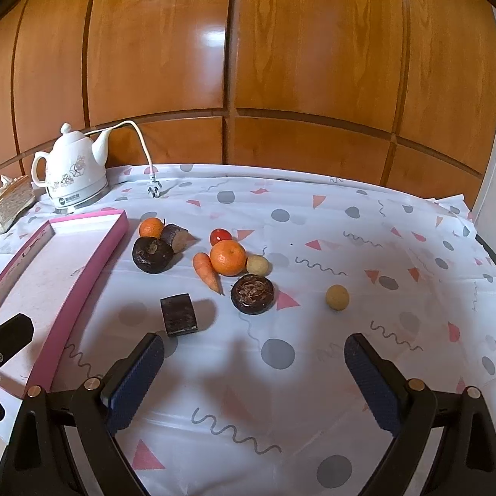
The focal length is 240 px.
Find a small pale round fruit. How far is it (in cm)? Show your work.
Pixel: (258, 265)
Edges: (246, 262), (270, 267)
Size in pixels = √((270 - 246)² + (267 - 262)²) = 25 px
Actual size ≈ 2.7 cm
Depth = focal length · actual size / size in pixels = 240 · 2.7 / 25 = 25.9 cm
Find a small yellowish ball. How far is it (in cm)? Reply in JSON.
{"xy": [337, 297], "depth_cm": 23.2}
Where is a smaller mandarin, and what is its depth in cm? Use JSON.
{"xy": [151, 228], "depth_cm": 27.4}
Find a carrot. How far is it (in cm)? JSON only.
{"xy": [206, 272], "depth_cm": 25.0}
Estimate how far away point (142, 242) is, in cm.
25.4
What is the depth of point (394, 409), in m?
0.06
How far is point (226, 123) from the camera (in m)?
0.44
